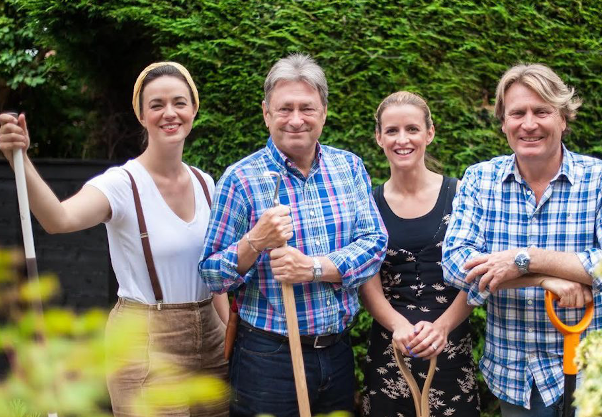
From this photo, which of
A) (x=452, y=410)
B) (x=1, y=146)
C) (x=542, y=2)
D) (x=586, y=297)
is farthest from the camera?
(x=542, y=2)

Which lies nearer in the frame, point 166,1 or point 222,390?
point 222,390

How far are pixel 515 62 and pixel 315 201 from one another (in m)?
1.88

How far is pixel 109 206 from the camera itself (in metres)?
2.55

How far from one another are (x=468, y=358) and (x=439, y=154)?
4.73 feet

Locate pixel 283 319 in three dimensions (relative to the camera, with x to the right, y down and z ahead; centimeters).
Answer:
(-7, 44, 263)

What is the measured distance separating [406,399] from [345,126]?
5.84 feet

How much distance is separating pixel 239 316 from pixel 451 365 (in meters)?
0.96

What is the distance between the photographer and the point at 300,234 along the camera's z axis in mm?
2686

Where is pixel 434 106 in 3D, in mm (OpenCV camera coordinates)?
(804, -614, 4004)

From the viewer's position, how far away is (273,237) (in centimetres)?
249

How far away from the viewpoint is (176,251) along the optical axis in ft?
8.73

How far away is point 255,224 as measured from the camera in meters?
2.67

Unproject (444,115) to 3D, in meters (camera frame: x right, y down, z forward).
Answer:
(0.87, -0.56, 4.00)

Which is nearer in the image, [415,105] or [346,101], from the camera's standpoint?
[415,105]

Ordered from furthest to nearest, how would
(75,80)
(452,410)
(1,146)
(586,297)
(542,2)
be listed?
(75,80) → (542,2) → (452,410) → (586,297) → (1,146)

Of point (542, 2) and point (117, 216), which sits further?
point (542, 2)

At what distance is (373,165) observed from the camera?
160 inches

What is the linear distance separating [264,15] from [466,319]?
222 centimetres

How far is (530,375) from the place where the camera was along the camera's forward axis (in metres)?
2.57

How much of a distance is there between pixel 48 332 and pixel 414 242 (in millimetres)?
2177

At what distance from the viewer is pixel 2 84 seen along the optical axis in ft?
19.0

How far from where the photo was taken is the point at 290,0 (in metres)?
4.03
